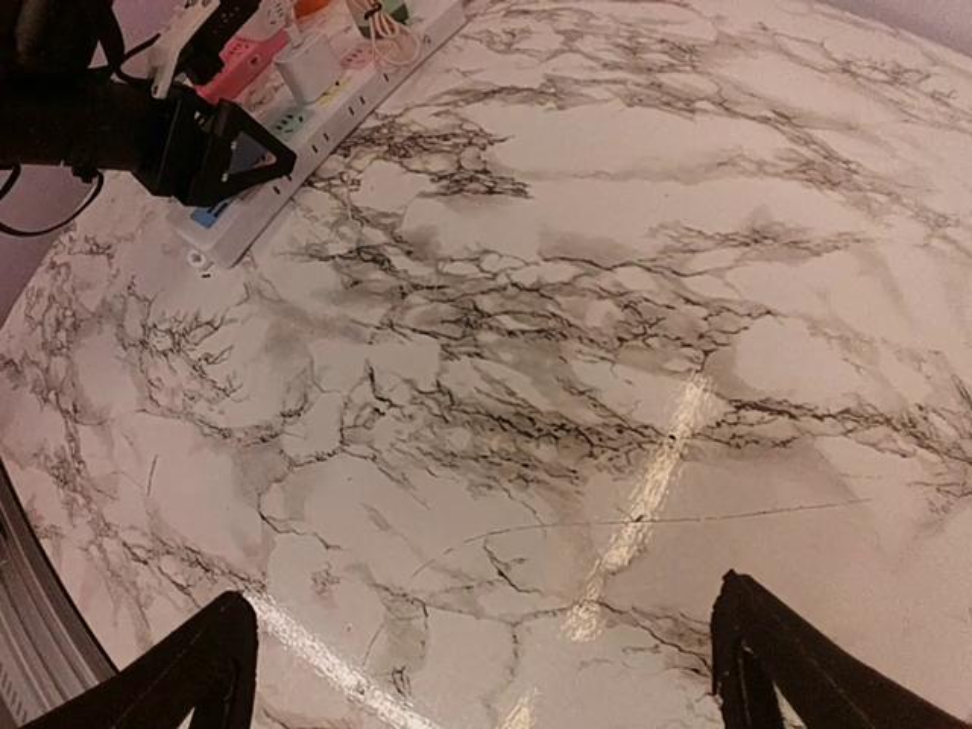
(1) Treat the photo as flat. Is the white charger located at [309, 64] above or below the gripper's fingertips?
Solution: Above.
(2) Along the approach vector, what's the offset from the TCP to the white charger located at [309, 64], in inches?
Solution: 13.4 in.
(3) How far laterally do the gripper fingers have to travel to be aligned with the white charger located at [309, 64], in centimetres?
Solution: Left 12.3 cm.
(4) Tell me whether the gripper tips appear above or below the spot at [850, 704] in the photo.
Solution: Above.
